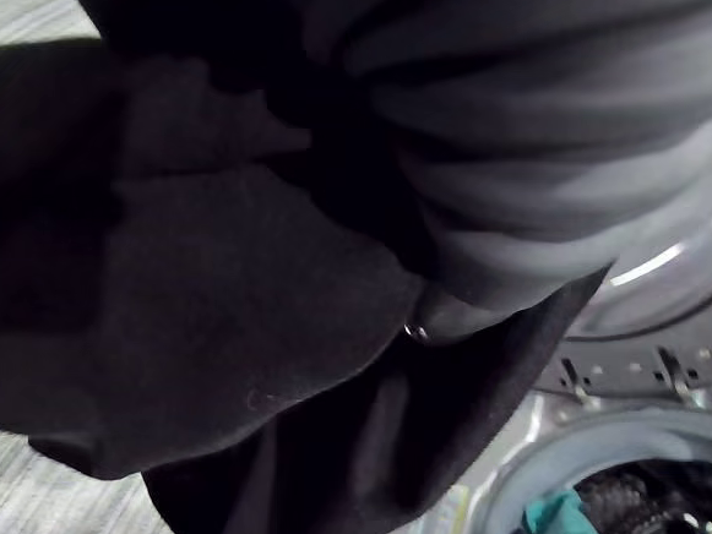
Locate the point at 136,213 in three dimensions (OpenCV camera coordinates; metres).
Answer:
(-0.043, -0.010, 0.073)

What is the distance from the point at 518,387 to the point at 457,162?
72 mm

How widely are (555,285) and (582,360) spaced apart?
0.41 meters

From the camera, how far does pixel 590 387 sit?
0.40m

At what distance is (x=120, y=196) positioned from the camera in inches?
2.92

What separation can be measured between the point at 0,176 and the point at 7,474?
0.55m

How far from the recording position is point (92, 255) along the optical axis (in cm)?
7.2

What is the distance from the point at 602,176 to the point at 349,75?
0.132ft

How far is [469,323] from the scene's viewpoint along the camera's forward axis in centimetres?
7.9

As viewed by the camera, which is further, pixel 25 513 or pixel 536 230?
pixel 25 513

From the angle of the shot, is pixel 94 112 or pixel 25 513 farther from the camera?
pixel 25 513

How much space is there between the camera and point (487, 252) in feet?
0.21

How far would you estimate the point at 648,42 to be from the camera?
0.04 m

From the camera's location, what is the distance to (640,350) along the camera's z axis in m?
0.37

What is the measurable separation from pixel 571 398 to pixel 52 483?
24.59 inches

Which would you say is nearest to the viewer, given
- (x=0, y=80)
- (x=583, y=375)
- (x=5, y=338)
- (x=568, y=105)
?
(x=568, y=105)

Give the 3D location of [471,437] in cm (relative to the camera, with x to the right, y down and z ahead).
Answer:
(2.9, 4.3, 9.3)

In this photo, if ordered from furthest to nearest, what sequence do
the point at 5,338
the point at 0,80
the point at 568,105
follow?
1. the point at 0,80
2. the point at 5,338
3. the point at 568,105

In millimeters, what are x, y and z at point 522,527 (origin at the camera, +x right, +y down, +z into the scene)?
(184, 289, 403)

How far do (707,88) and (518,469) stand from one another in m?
0.47

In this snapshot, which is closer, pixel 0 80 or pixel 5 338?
pixel 5 338

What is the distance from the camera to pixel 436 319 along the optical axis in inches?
3.11

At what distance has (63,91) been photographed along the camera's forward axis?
0.290ft
